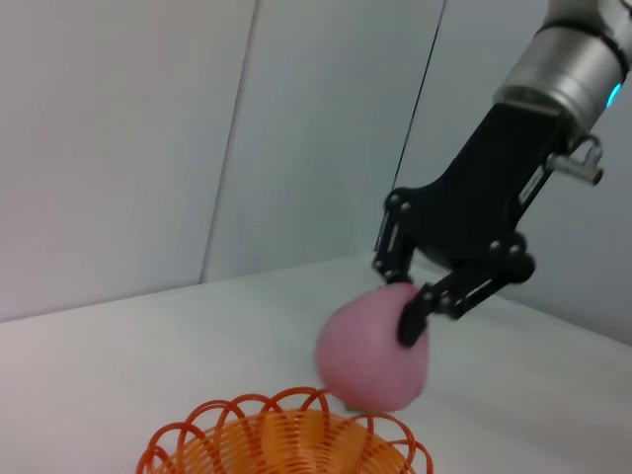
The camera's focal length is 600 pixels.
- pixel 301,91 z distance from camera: 64 centimeters
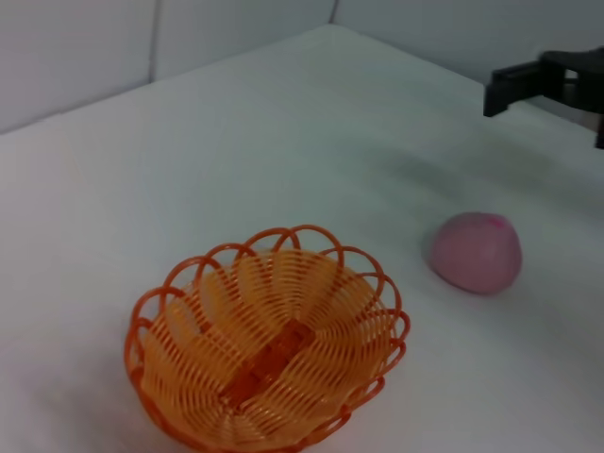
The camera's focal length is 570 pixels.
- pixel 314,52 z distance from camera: 72 centimeters
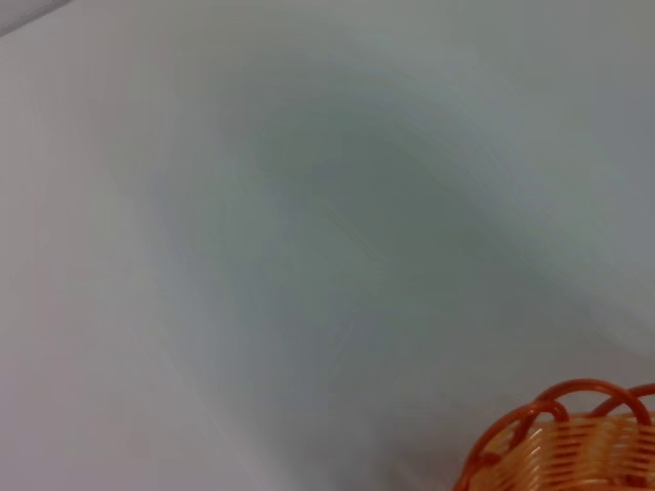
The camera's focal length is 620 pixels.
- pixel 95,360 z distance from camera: 22 centimeters
